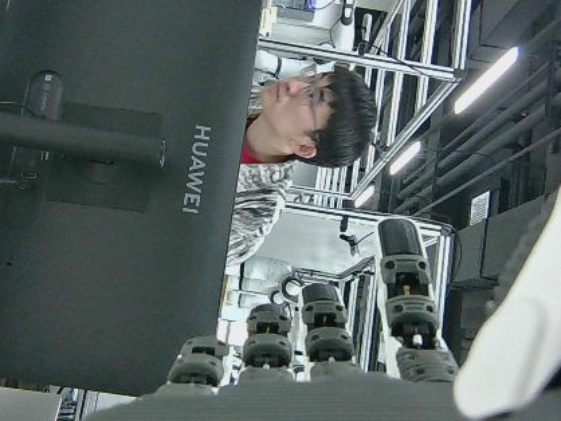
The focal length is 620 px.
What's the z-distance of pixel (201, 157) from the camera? The camera depth at pixel (201, 157) is 0.733 meters.
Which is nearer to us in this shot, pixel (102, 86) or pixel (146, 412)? Measured from the camera, the closer of pixel (102, 86) and pixel (146, 412) is pixel (146, 412).
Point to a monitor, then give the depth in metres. (110, 177), 0.726 meters
